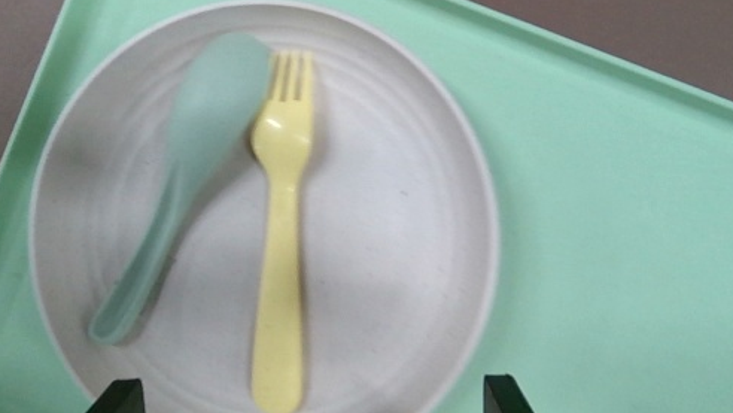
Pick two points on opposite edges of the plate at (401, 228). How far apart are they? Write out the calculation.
Real size ≈ 19.8 cm
Edges: (83, 84), (447, 390)
Size in the image = √((447 − 83)² + (390 − 84)²) = 476 px
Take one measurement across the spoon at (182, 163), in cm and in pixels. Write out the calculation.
Real size ≈ 14.7 cm
Edges: (89, 334), (251, 37)
Size in the image = √((251 − 89)² + (334 − 37)²) = 338 px
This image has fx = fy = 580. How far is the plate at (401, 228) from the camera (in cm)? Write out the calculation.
Distance from the camera = focal length × real size / size in the image = 580 × 19.8 / 476 = 24.1 cm
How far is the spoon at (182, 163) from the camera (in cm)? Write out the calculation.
Distance from the camera = focal length × real size / size in the image = 580 × 14.7 / 338 = 25.2 cm
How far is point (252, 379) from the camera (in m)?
0.249
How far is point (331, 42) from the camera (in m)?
0.245
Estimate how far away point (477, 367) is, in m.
0.249
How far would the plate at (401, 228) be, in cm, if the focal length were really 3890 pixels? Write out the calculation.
Distance from the camera = focal length × real size / size in the image = 3890 × 19.8 / 476 = 161.8 cm
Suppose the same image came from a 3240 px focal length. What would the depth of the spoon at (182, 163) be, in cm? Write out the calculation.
Distance from the camera = focal length × real size / size in the image = 3240 × 14.7 / 338 = 140.9 cm
